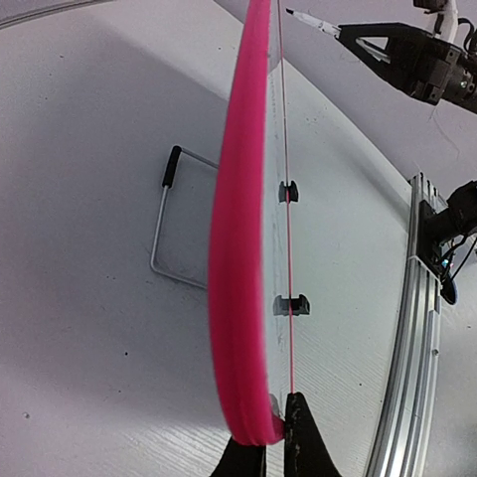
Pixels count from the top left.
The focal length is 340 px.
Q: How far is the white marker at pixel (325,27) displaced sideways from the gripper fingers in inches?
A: 1.6 inches right.
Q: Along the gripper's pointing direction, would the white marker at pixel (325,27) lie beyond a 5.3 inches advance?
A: Yes.
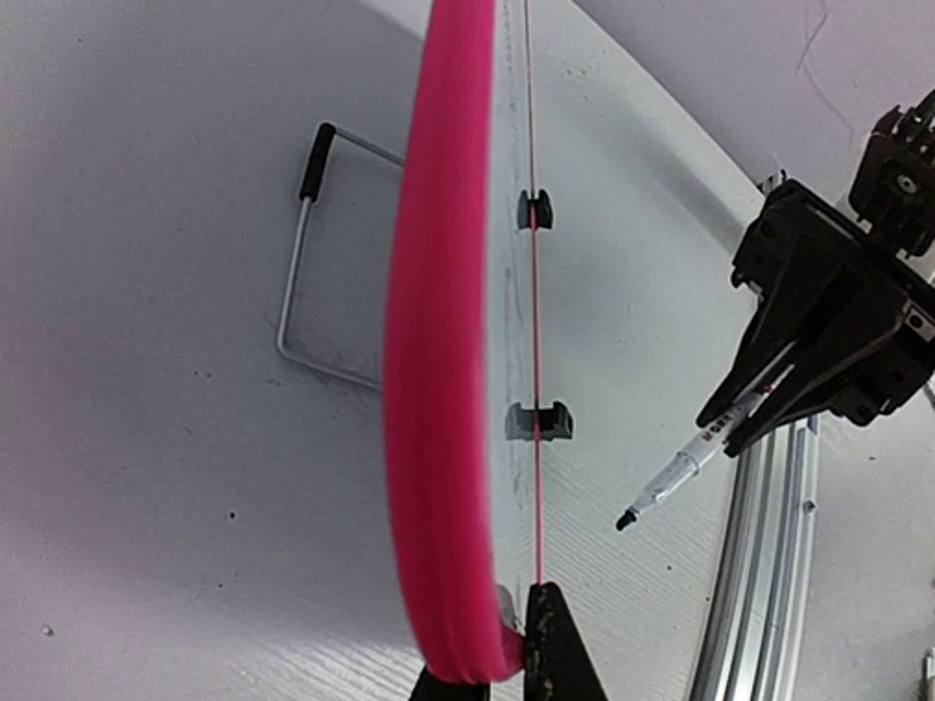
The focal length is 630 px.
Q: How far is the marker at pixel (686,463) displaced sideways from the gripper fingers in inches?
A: 2.2 inches right.
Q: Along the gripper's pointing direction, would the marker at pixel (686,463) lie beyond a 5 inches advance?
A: No.
